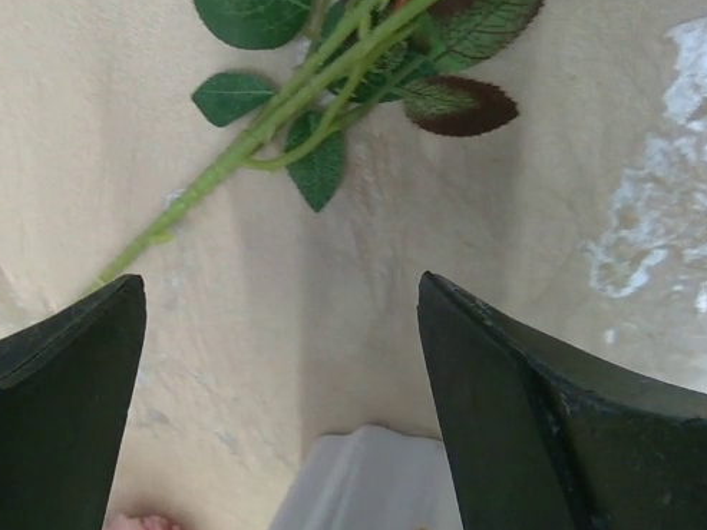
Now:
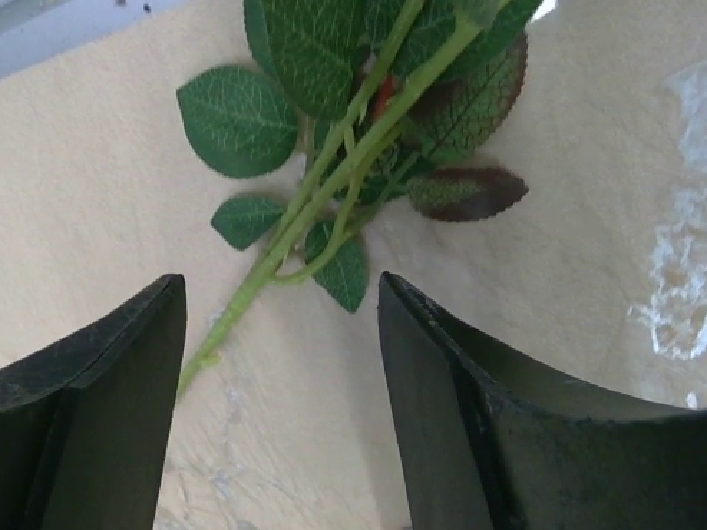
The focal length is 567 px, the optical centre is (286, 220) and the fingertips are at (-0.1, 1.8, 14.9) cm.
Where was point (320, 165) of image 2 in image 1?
[325, 50]
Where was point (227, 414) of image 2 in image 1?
[162, 300]
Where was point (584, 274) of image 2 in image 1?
[547, 204]
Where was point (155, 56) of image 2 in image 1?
out of view
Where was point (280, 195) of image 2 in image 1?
[272, 79]
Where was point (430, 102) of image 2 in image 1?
[452, 4]
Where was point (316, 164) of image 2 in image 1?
[320, 49]
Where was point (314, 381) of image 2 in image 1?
[261, 276]
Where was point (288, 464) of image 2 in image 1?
[214, 358]
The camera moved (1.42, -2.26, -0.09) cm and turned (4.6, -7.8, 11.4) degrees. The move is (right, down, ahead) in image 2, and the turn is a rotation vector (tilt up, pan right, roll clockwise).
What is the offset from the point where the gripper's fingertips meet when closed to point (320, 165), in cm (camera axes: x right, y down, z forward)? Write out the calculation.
Match in image 1: (325, 50)
Lens distortion: small
Corrected for the turn = (325, 50) rotated by (-4.6, 7.8, -11.4) degrees = (372, 84)
Parallax in y = 84 − 165 = -81 px
Pixels from centre = 84 − 220 = -136 px
Depth = (focal length × move down − pixels from centre × move ahead) ÷ parallax = (567 × (-2.26) − (-136) × (-0.09)) ÷ (-81) = (-1281.42 − 12.24) ÷ (-81) = -1293.66 ÷ (-81) = 16.0 cm
Right of the camera = (x − centre x) × depth ÷ focal length = (320 − 286) × 16.0 ÷ 567 = 1.0 cm
Down from the camera = (y − centre y) × depth ÷ focal length = (165 − 220) × 16.0 ÷ 567 = -1.6 cm
Offset = (right, down, depth) − fingertips = (1.0, -1.6, 16.0) − (-0.1, 1.8, 14.9) = (1.1, -3.4, 1.1) cm
Is that point where the fingertips would close? no
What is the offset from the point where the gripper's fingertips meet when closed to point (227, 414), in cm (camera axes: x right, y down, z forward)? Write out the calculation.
Match in image 1: (162, 300)
Lens distortion: small
Corrected for the turn = (162, 300) rotated by (-4.6, 7.8, -11.4) degrees = (262, 360)
Parallax in y = 360 − 414 = -54 px
Pixels from centre = 360 − 220 = 140 px
Depth = (focal length × move down − pixels from centre × move ahead) ÷ parallax = (567 × (-2.26) − 140 × (-0.09)) ÷ (-54) = (-1281.42 − (-12.6)) ÷ (-54) = -1268.82 ÷ (-54) = 23.5 cm
Right of the camera = (x − centre x) × depth ÷ focal length = (227 − 286) × 23.5 ÷ 567 = -2.4 cm
Down from the camera = (y − centre y) × depth ÷ focal length = (414 − 220) × 23.5 ÷ 567 = 8.0 cm
Offset = (right, down, depth) − fingertips = (-2.4, 8.0, 23.5) − (-0.1, 1.8, 14.9) = (-2.3, 6.2, 8.6) cm
Is that point where the fingertips would close? no
